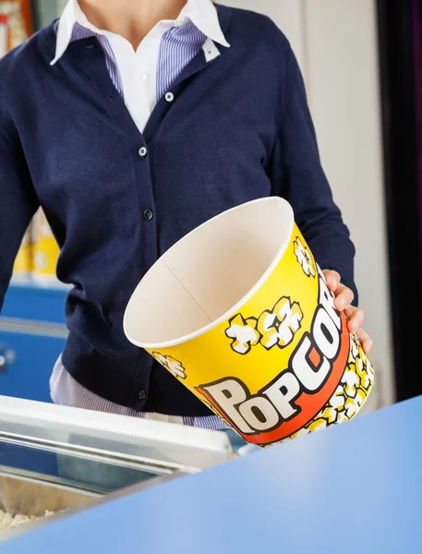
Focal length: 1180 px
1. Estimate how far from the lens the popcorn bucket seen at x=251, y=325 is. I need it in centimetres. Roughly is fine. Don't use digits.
One hundred thirteen centimetres
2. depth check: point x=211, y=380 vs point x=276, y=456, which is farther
Point x=211, y=380
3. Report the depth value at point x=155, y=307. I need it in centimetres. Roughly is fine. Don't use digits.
One hundred thirty-two centimetres
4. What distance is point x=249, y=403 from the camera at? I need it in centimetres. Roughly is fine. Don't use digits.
One hundred sixteen centimetres
